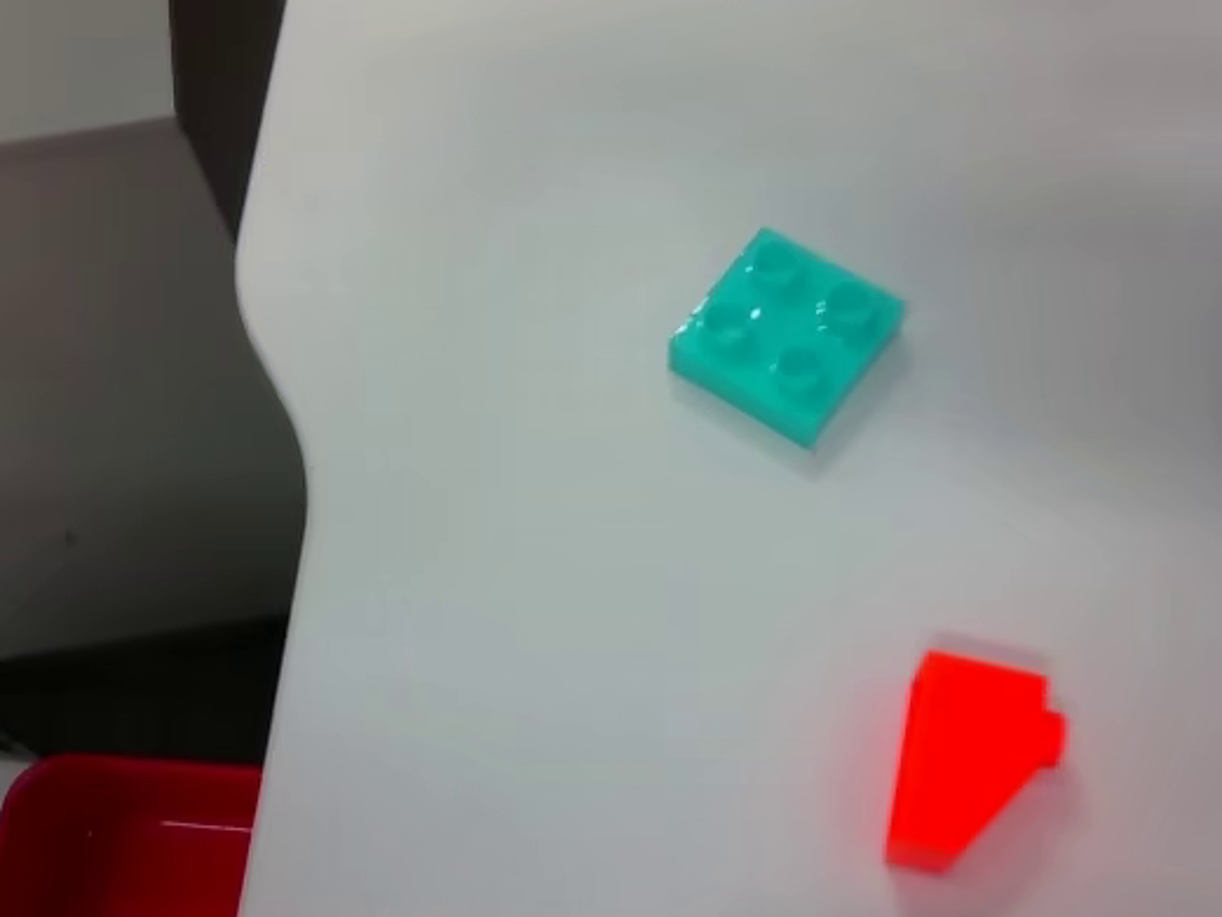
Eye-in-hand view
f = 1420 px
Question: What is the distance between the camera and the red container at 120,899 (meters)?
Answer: 0.724 m.

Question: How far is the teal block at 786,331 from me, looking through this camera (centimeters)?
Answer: 25.5 cm.

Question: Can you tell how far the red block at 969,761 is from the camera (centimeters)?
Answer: 21.7 cm.

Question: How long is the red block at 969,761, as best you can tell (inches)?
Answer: 1.2 in.

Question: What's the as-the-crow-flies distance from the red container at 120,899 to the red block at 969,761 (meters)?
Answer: 0.596 m.

